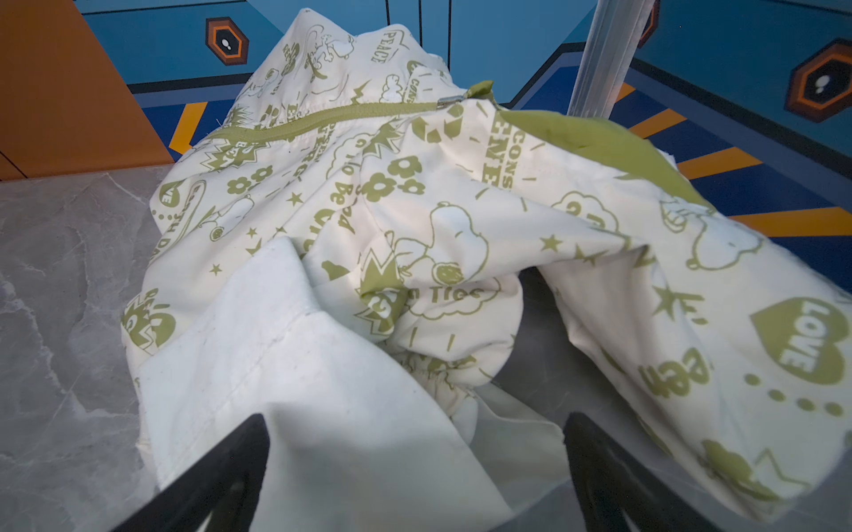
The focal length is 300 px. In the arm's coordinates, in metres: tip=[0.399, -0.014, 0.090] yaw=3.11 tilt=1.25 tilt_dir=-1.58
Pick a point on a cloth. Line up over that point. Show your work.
Cloth: at (418, 196)
Spot straight below the gripper: (413, 431)
Gap right in the image ≈ 0.004 m
Gap up in the image ≈ 0.081 m
Image right, in the arm's axes = (cos(yaw), sin(yaw)) = (cos(3.11), sin(3.11)) = (-1.000, 0.032)
Image up, in the arm's axes = (-sin(yaw), cos(yaw)) = (-0.032, -1.000)
Move = gap right × image right + gap up × image up = 0.004 × (-1.000, 0.032) + 0.081 × (-0.032, -1.000) = (-0.007, -0.081) m
Target = tip + move = (0.399, -0.014) + (-0.007, -0.081) = (0.392, -0.095) m
Distance to move = √((-0.007)² + (-0.081)²) = 0.081 m
Lined up before the move (within 0.02 m)? 0.081 ≥ 0.02, so no
